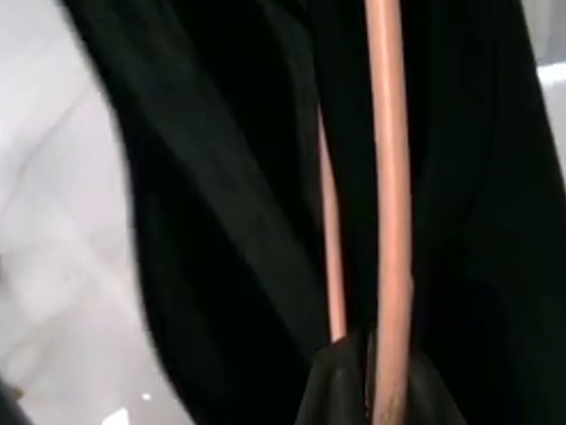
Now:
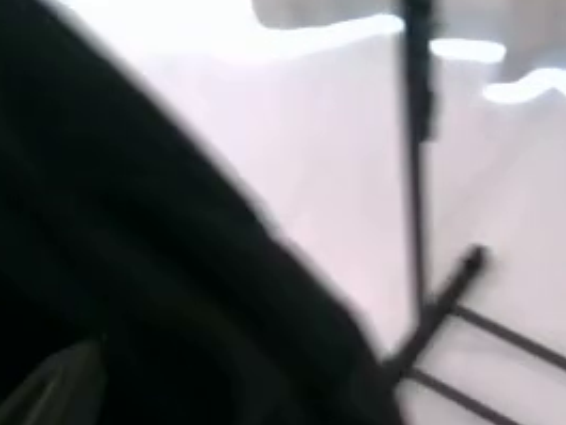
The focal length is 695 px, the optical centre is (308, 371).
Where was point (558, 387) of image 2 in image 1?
out of view
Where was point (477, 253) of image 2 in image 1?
out of view
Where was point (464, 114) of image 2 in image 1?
out of view
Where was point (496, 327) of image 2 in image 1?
out of view
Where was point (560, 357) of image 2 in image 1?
out of view
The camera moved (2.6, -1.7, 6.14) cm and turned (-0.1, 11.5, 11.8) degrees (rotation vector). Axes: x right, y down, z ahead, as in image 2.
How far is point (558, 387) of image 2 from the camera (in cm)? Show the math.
Same point in image 1: out of view, so can't triangulate
Depth ≈ 112.5 cm
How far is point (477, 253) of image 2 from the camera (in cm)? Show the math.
Same point in image 1: out of view, so can't triangulate
Depth ≈ 121.3 cm
